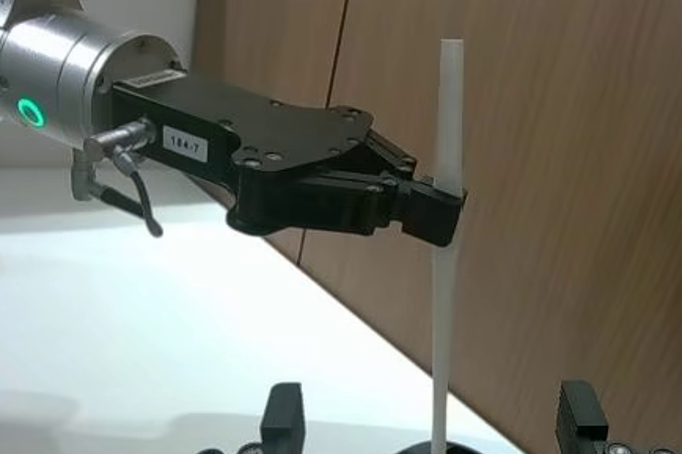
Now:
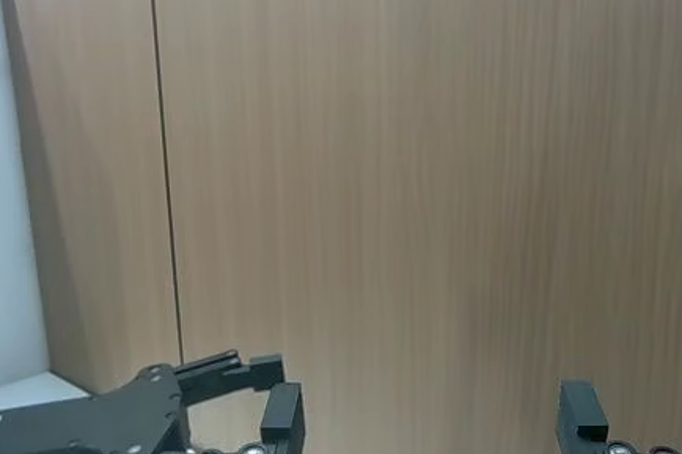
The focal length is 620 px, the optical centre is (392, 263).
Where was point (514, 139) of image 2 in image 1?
out of view
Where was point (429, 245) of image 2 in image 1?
[626, 104]
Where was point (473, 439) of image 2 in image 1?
[606, 318]
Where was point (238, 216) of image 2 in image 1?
[415, 40]
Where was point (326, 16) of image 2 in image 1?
out of view
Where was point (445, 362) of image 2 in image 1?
[601, 232]
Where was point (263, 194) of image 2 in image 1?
[450, 20]
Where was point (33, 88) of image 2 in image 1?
out of view
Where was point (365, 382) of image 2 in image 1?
[503, 237]
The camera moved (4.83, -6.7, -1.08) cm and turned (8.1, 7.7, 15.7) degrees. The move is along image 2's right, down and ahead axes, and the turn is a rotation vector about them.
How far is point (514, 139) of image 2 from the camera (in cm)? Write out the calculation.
In image 1: out of view, so can't triangulate
Depth by eye ~ 40.9 cm
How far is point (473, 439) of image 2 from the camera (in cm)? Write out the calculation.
In image 1: (606, 318)
Lens distortion: small
With the camera's turn undone = (606, 318) rotated by (-8.1, -7.7, -15.7) degrees = (538, 355)
Shift in y = 355 - 439 = -84 px
Pixels from centre = 355 - 263 = 92 px
Depth = (focal length * move down - pixels from centre * move ahead) / shift = (620 * (-6.7) - 92 * (-1.08)) / (-84) = (-4154 - (-99.36)) / (-84) = -4054.64 / (-84) = 48.3 cm
